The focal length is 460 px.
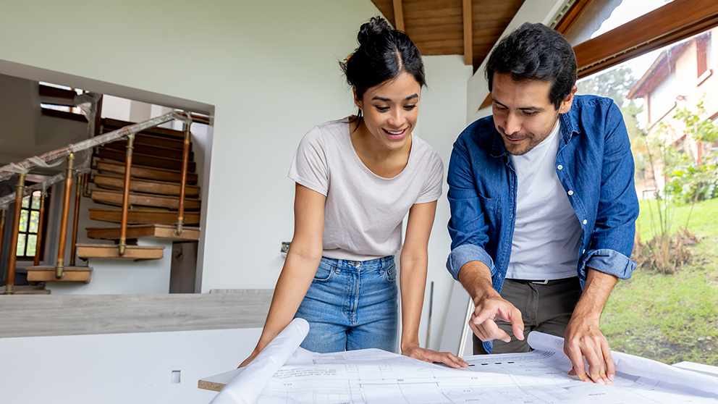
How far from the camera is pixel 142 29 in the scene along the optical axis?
307cm

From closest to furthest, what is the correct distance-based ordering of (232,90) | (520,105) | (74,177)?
(520,105) → (232,90) → (74,177)

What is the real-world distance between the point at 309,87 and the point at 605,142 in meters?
2.78

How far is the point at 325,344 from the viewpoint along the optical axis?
4.04ft

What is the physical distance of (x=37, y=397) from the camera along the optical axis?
240cm

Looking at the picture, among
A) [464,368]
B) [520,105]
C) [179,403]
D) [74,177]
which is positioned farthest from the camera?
[74,177]

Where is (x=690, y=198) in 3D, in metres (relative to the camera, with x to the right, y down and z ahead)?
(1.63, -0.02, 2.25)

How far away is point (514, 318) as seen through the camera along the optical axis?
0.91m

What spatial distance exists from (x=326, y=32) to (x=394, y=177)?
2.89 m

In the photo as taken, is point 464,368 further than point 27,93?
No

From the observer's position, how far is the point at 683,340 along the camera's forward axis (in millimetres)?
2250

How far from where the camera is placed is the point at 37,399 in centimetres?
240

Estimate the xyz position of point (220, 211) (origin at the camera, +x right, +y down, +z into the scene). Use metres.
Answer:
(-0.97, 0.06, 3.19)

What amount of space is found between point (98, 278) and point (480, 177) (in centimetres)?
301

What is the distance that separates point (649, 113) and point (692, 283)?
91 cm

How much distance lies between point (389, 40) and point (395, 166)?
330 mm

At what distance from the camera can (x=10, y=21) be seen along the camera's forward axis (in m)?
2.70

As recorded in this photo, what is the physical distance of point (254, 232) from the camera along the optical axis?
129 inches

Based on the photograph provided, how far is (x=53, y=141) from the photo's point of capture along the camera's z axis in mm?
5336

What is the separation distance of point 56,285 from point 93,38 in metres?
1.76

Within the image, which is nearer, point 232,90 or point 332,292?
point 332,292

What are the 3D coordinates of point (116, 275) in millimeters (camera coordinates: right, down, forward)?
(-1747, 530, 3297)

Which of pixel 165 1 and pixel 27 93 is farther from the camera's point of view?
pixel 27 93
